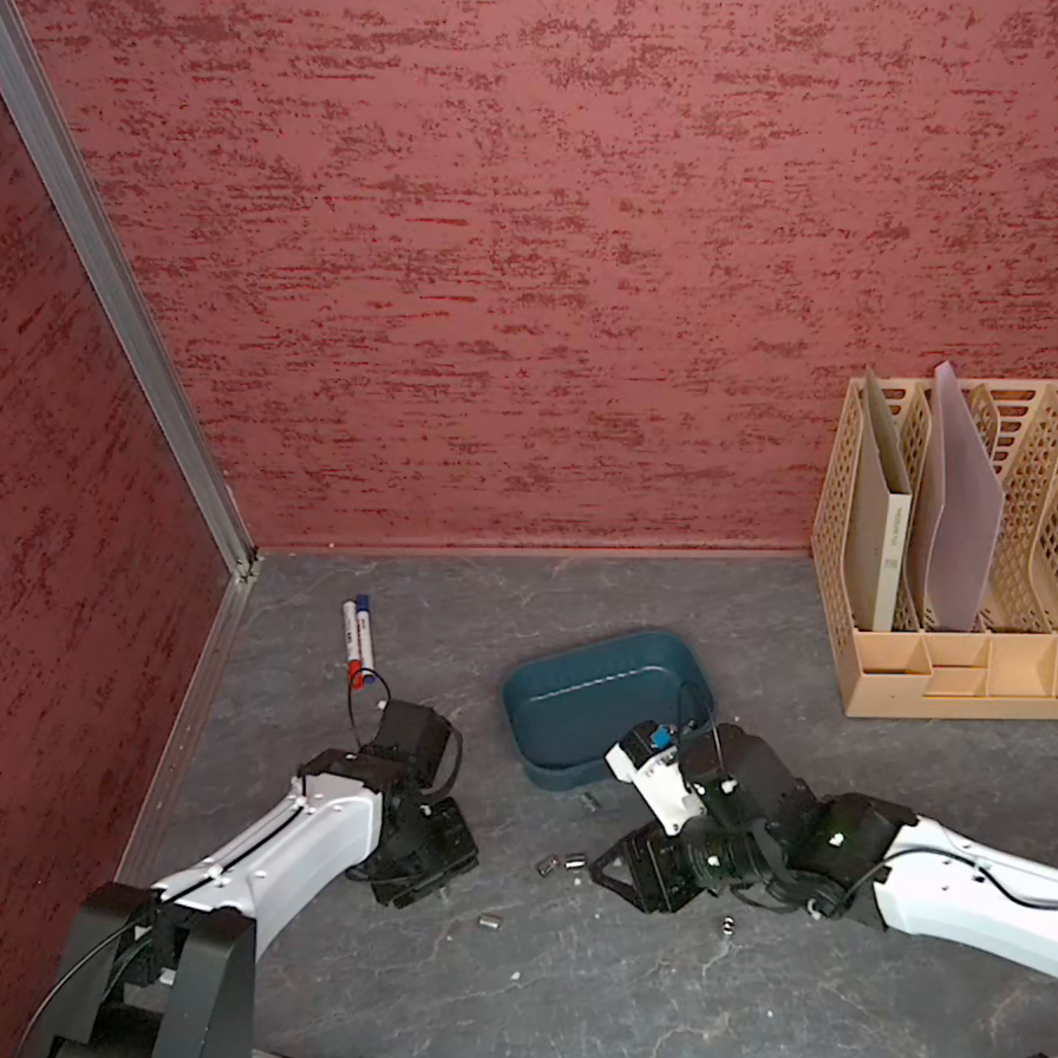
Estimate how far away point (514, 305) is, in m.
0.966
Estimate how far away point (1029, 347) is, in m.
1.015
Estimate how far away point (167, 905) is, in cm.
46.8
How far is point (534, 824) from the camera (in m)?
0.966
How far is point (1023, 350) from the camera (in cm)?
101.7
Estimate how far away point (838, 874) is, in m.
0.563
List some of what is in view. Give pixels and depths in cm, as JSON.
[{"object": "grey translucent folder", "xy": [959, 534], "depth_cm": 105.0}, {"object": "beige plastic file organizer", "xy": [1055, 647], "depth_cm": 102.1}, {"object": "beige folder in organizer", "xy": [882, 494], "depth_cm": 88.0}]
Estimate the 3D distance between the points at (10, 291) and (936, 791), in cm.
108.5
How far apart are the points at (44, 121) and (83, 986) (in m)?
0.798
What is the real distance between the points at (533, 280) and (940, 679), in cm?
65.2
